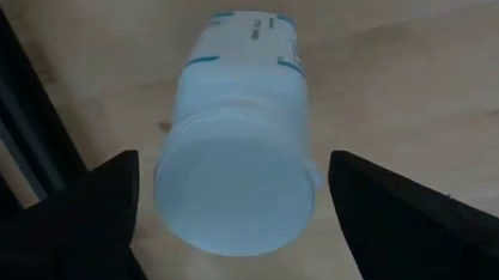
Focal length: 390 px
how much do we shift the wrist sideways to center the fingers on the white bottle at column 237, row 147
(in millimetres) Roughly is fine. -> left by 2 millimetres
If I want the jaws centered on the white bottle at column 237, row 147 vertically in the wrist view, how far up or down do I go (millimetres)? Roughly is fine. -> up by 15 millimetres
